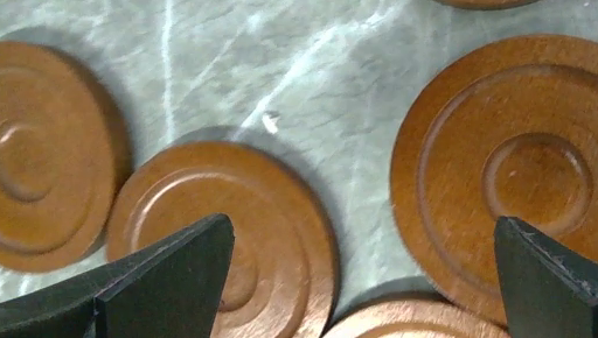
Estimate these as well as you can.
When you look at this photo, can you tell me which of the two, the spot at pixel (592, 110) or the spot at pixel (377, 236), is positioned farther away from the camera that took it?
Options: the spot at pixel (592, 110) | the spot at pixel (377, 236)
the spot at pixel (377, 236)
Looking at this photo, what's the depth of the spot at pixel (222, 322)?
Options: 5.5 inches | 9.2 inches | 25.2 inches | 15.2 inches
9.2 inches
Compute the depth of the spot at pixel (251, 79) in camera coordinates.
Options: 4.3 inches | 8.8 inches
8.8 inches
What is the true 3D distance from the spot at pixel (592, 110) to the spot at pixel (251, 79)?
Options: 3.9 inches | 5.4 inches
5.4 inches
